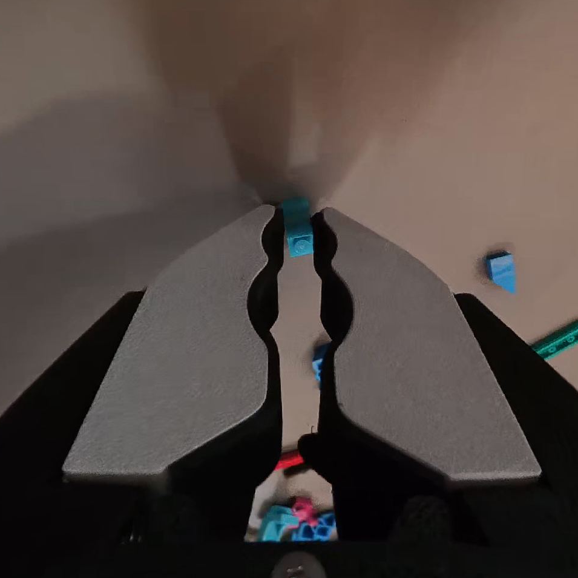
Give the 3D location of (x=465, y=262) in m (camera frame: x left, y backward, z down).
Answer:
(-0.061, -0.166, -0.010)

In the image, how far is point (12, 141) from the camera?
5.02 inches

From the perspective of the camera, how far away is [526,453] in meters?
0.068

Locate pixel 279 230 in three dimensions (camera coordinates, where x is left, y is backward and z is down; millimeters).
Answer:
(2, -124, -16)

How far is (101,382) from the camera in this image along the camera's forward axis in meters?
0.079

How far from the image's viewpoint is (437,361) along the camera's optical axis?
0.082 m

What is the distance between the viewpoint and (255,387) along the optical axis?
0.078 m

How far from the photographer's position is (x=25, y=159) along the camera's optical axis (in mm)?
131

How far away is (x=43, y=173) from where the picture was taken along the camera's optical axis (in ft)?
0.436

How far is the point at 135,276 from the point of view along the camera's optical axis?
155 millimetres

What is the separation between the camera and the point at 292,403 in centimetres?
19.4
